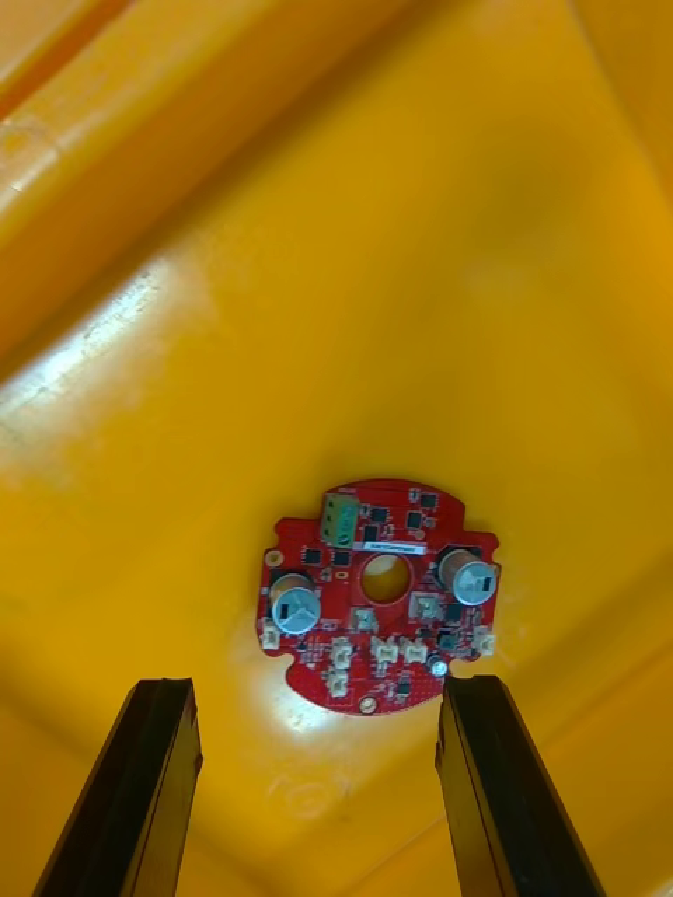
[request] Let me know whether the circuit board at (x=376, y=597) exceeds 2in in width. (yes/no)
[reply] Yes
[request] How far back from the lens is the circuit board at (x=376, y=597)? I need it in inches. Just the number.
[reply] 8.1
